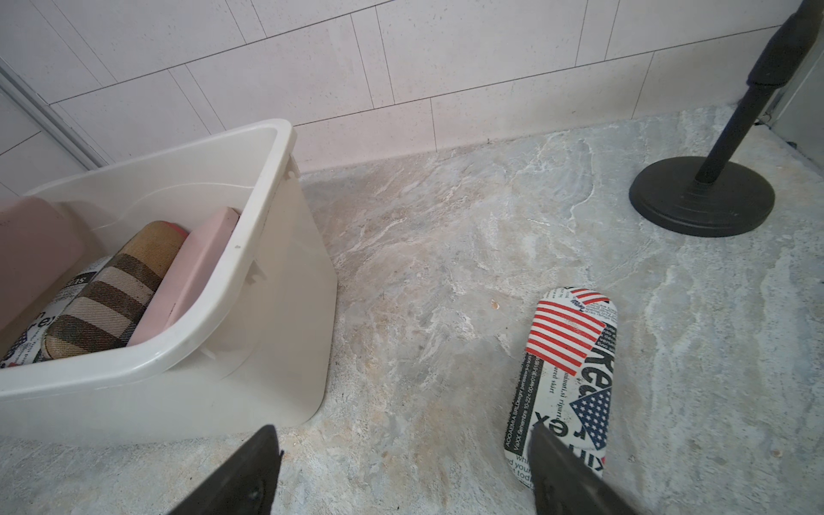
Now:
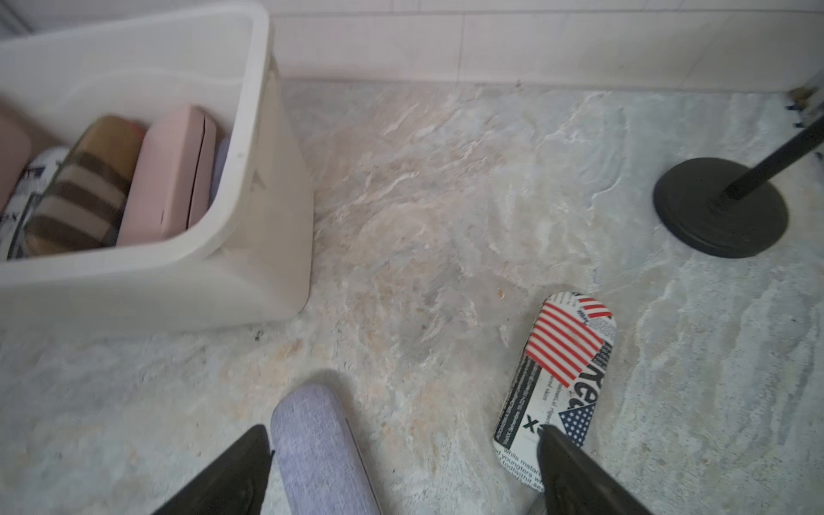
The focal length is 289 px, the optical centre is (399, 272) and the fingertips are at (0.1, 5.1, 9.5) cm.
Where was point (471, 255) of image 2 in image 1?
[461, 276]
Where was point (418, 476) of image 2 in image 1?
[427, 511]
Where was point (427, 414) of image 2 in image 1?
[431, 437]
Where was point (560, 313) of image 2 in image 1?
[554, 306]
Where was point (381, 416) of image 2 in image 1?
[381, 445]
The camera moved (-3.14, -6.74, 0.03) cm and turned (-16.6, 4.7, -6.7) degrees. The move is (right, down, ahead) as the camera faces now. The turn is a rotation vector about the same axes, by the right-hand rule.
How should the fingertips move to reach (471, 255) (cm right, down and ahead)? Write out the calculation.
In image 1: (461, 276)
Lens distortion: small
Corrected for the turn = (461, 276) rotated by (16.6, -4.7, 6.7) degrees = (442, 197)
Parallax in y = 197 - 255 = -58 px
Pixels from centre = 197 - 272 = -75 px
Depth = (focal length * move down - pixels from centre * move ahead) / parallax = (289 * (-6.74) - (-75) * 0.03) / (-58) = (-1947.86 - (-2.25)) / (-58) = -1945.61 / (-58) = 33.5 cm
Right of the camera = (x - centre x) * depth / focal length = (471 - 399) * 33.5 / 289 = 8.3 cm
Down from the camera = (y - centre y) * depth / focal length = (255 - 272) * 33.5 / 289 = -2.0 cm
Offset = (right, down, depth) - fingertips = (8.3, -2.0, 33.5) - (0.1, 5.1, 9.5) = (8.2, -7.1, 24.0) cm
Would the fingertips close on that exact spot? no
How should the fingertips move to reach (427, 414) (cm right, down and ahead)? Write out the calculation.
In image 1: (431, 437)
Lens distortion: small
Corrected for the turn = (431, 437) rotated by (16.6, -4.7, 6.7) degrees = (392, 340)
Parallax in y = 340 - 414 = -74 px
Pixels from centre = 340 - 272 = 68 px
Depth = (focal length * move down - pixels from centre * move ahead) / parallax = (289 * (-6.74) - 68 * 0.03) / (-74) = (-1947.86 - 2.04) / (-74) = -1949.9 / (-74) = 26.4 cm
Right of the camera ≈ 2.6 cm
Down from the camera ≈ 12.0 cm
Offset = (right, down, depth) - fingertips = (2.6, 12.0, 26.4) - (0.1, 5.1, 9.5) = (2.5, 6.9, 16.9) cm
Would the fingertips close on that exact spot? no
